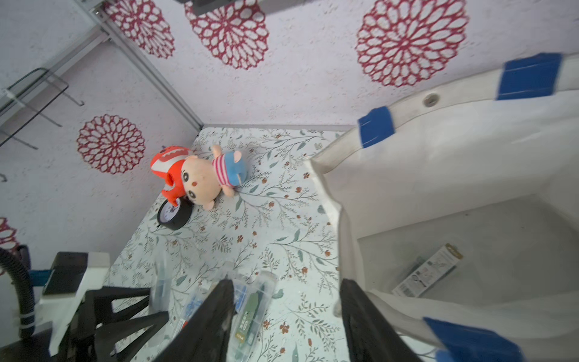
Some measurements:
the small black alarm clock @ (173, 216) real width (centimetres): 9
